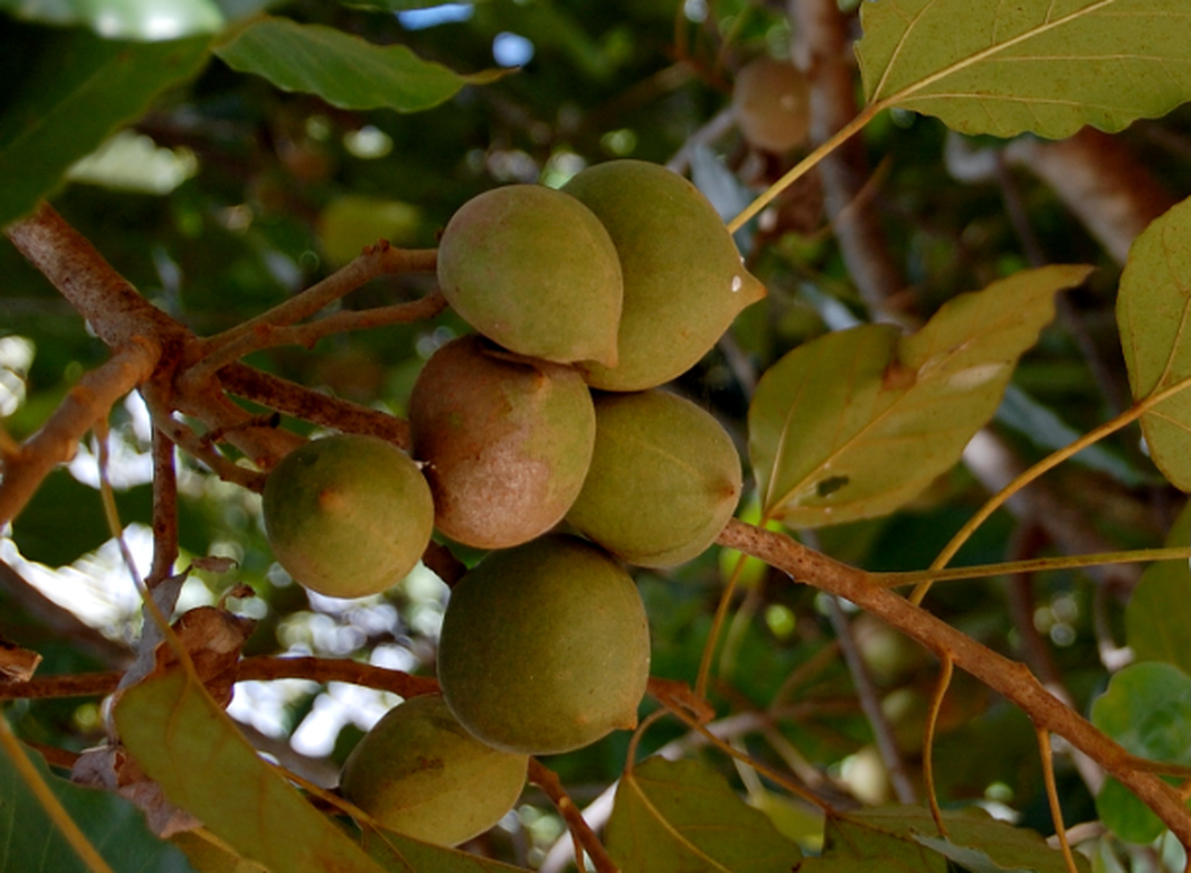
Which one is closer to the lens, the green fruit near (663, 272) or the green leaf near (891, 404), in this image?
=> the green fruit
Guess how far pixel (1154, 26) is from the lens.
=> 44.2 centimetres
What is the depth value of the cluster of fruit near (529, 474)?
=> 37.4 centimetres
